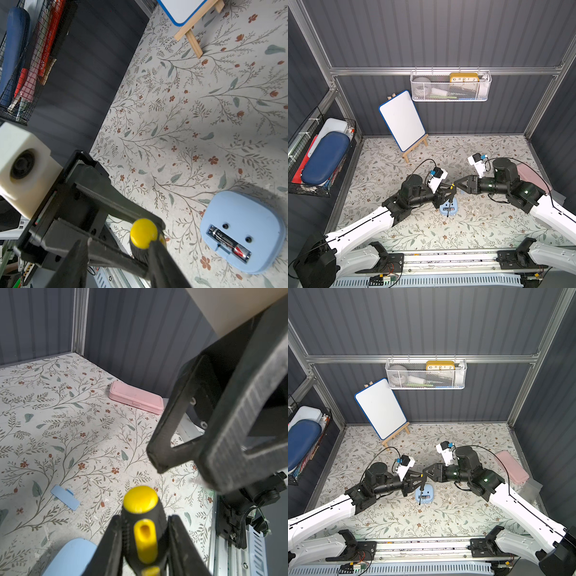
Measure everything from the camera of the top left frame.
I need to move sideways to line up with the battery seen at (229, 244), and the move is 15.8 cm to the right.
To center on the alarm seen at (253, 213), the arm must translate right.
From where the picture was taken, the alarm seen at (253, 213) is about 23.7 cm away.
